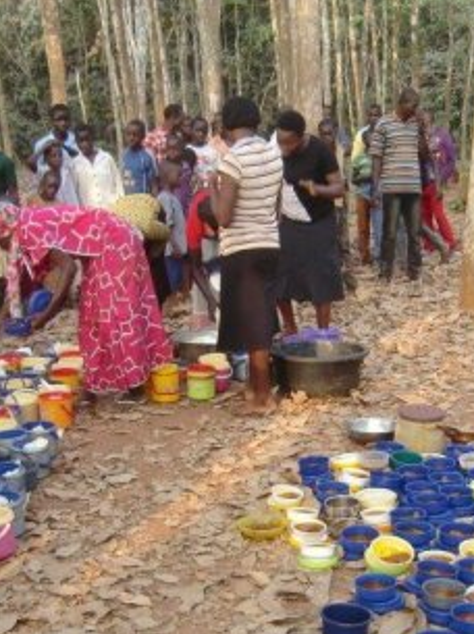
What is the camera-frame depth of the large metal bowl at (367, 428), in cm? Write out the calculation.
Opposite edges: (345, 430), (395, 430)
Actual size across the line of sight ≈ 29.2 cm
Size in pixels = 395 - 345 = 50 px
Focal length ≈ 970 px
Depth = focal length · actual size / size in pixels = 970 · 29.2 / 50 = 566.5 cm
